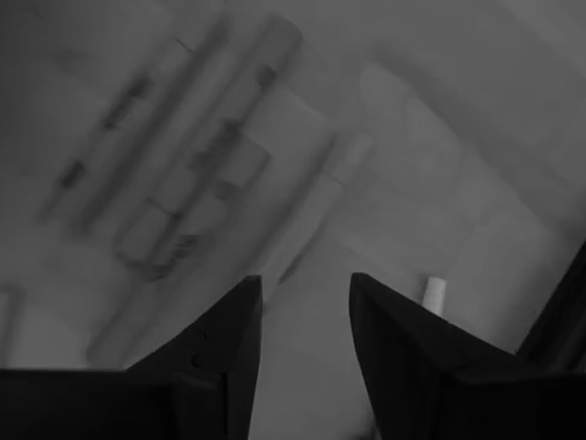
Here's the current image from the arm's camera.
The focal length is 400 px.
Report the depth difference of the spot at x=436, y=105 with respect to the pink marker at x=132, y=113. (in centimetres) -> 4.5 centimeters
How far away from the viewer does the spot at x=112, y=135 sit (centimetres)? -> 15.8 centimeters
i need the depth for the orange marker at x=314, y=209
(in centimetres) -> 18.0 centimeters
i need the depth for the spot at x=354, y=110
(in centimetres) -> 19.3 centimeters
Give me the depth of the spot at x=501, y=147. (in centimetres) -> 21.8 centimeters
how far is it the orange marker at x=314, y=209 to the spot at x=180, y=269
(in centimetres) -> 6.5 centimeters
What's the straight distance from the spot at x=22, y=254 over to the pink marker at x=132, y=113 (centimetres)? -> 7.9 centimeters
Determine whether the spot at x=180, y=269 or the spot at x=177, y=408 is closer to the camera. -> The spot at x=177, y=408
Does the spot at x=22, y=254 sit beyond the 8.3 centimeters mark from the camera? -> Yes
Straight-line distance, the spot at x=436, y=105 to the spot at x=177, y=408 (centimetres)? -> 20.0 centimeters
